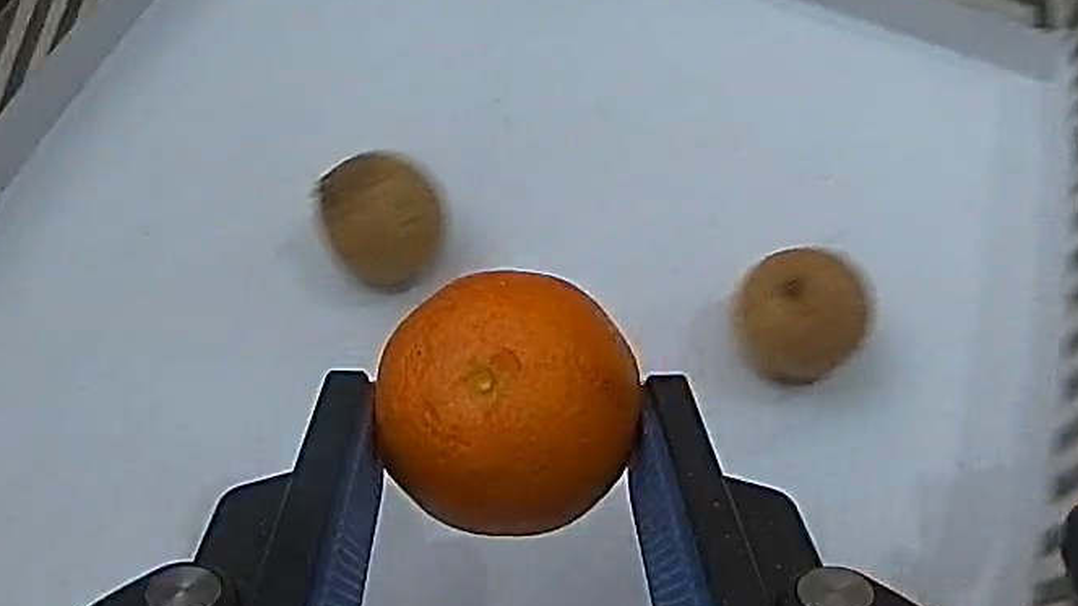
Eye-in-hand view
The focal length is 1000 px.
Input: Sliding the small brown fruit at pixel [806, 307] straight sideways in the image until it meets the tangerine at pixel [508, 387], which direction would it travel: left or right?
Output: Left.
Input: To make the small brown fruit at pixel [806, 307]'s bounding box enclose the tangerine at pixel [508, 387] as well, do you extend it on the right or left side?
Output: Left.
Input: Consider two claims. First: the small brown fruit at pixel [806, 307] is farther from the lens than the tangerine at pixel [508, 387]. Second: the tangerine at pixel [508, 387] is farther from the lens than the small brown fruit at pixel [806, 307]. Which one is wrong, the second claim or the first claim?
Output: The second claim.
